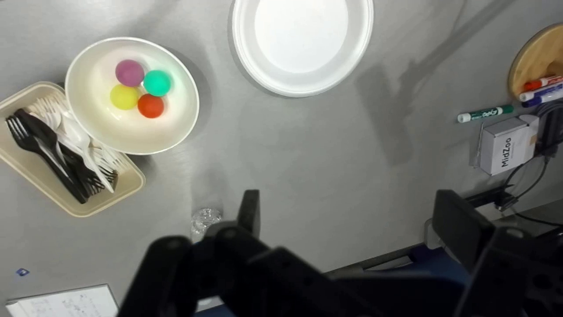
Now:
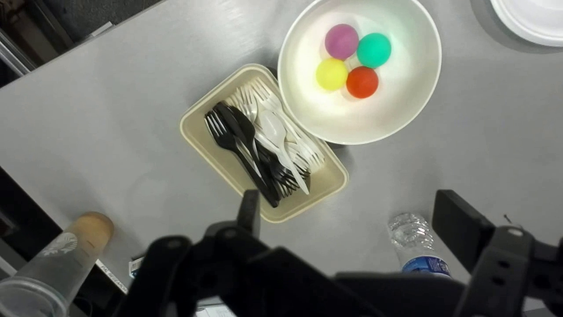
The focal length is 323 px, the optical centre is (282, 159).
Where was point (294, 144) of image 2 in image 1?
[99, 149]
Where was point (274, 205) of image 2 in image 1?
[82, 201]
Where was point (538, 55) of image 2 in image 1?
[282, 99]
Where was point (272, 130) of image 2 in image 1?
[77, 137]
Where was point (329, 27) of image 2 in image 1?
[118, 61]
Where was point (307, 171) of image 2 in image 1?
[113, 172]
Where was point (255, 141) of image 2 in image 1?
[59, 145]
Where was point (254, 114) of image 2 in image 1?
[57, 121]
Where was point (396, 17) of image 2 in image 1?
[172, 61]
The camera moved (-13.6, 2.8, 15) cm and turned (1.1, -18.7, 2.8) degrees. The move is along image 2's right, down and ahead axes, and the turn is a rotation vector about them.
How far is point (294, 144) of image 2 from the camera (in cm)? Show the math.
Same point in image 1: (99, 149)
Lens distortion: small
Without the rotation = (99, 149) rotated by (-1.1, 18.7, -2.8) degrees = (220, 162)
Disparity in x = 220 - 294 = -74 px
Pixels from centre = 220 - 282 = -62 px
Depth = (focal length * move right - pixels from centre * move ahead) / disparity = (323 * (-13.6) - (-62) * 15) / (-74) = (-4392.8 - (-930)) / (-74) = -3462.8 / (-74) = 46.8 cm
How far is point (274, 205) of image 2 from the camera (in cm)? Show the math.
Same point in image 1: (82, 201)
Lens distortion: small
Without the rotation = (82, 201) rotated by (-1.1, 18.7, -2.8) degrees = (209, 208)
Disparity in x = 209 - 274 = -65 px
Pixels from centre = 209 - 282 = -73 px
Depth = (focal length * move right - pixels from centre * move ahead) / disparity = (323 * (-13.6) - (-73) * 15) / (-65) = (-4392.8 - (-1095)) / (-65) = -3297.8 / (-65) = 50.7 cm
